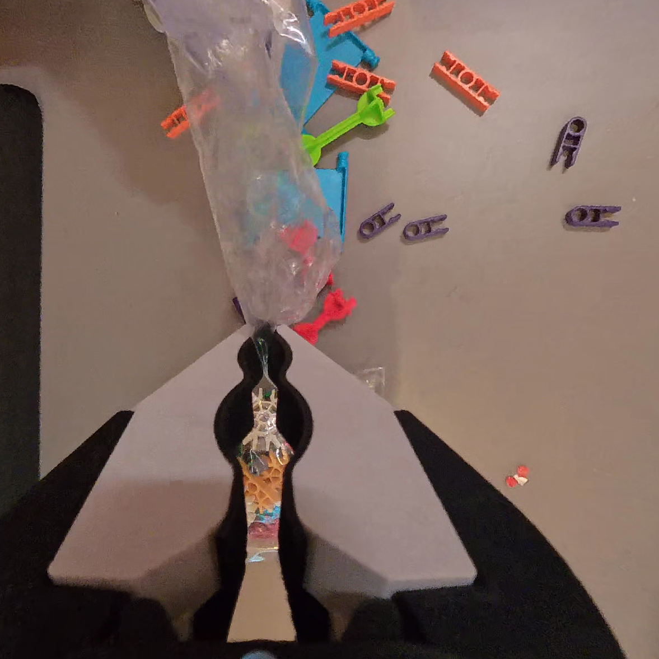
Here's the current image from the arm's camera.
estimated depth of the surface at x=201, y=492: 0.072 m
depth reading for the surface at x=12, y=140: 0.266 m
the surface at x=549, y=321 camera range: 0.275 m
line length the surface at x=522, y=129 to the surface at x=201, y=492: 0.272 m
the surface at x=150, y=228 farther than the surface at x=372, y=575 by: 0.219 m
camera range to the surface at x=522, y=129: 0.274 m
the surface at x=368, y=5 camera distance: 0.272 m
